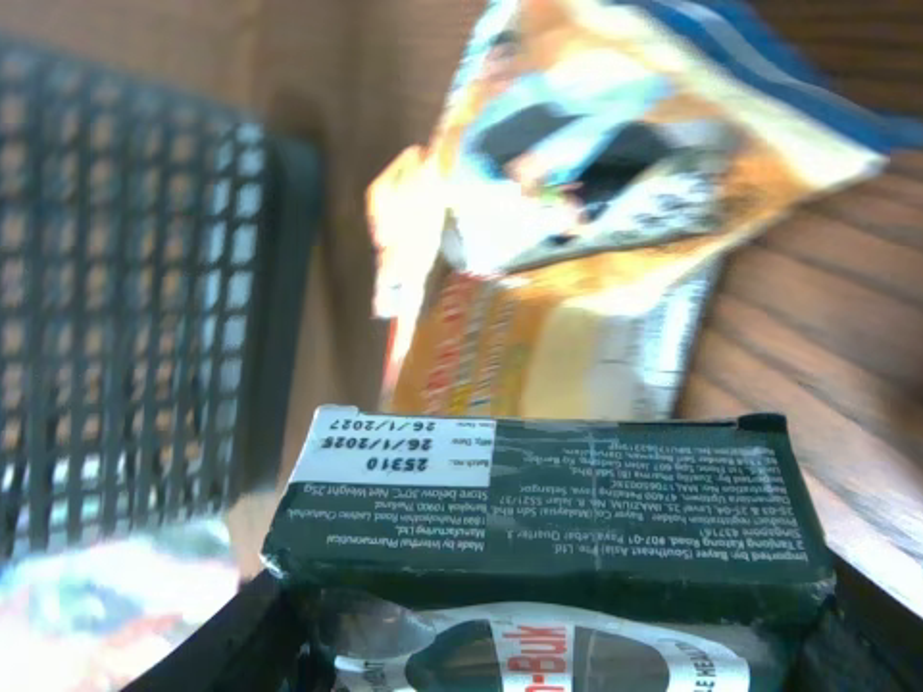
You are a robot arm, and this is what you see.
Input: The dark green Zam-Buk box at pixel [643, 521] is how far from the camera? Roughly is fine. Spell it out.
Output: seven centimetres
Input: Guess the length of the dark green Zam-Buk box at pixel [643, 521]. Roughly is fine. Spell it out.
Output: six centimetres
